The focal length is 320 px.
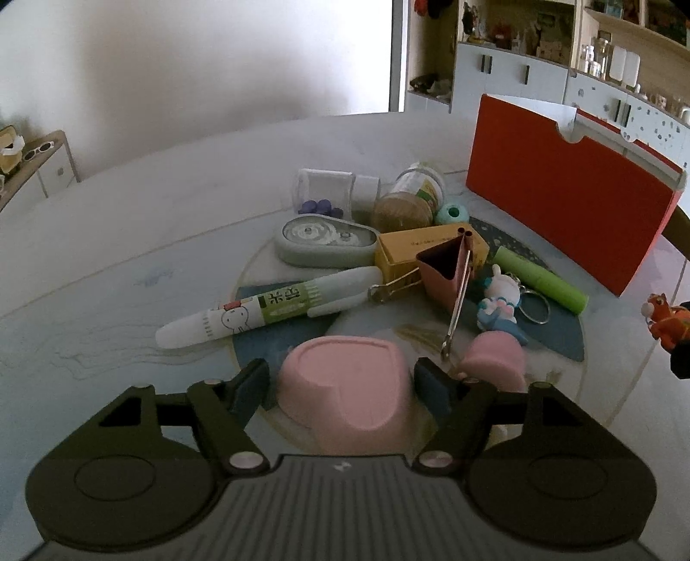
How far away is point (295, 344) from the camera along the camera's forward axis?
0.17 metres

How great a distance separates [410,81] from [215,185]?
2900mm

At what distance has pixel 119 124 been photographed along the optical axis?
30.32 inches

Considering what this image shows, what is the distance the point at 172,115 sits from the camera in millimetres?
852

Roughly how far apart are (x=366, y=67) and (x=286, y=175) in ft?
3.40

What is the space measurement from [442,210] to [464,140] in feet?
1.11

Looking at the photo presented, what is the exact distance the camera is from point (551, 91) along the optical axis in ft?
4.49

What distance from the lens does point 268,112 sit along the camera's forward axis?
1.02 meters

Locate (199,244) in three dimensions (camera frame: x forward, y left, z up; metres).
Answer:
(0.247, 0.117, 0.037)

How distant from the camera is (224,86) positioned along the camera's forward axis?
0.88 meters

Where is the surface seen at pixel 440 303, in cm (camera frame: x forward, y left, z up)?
(17.4, -5.5, -0.8)

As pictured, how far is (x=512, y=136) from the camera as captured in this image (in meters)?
0.22

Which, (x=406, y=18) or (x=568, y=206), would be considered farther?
(x=406, y=18)

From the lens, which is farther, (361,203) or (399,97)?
(399,97)

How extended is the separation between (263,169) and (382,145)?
6.68 inches

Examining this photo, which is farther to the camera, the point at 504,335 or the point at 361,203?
the point at 361,203

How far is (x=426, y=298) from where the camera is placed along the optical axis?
0.606 feet
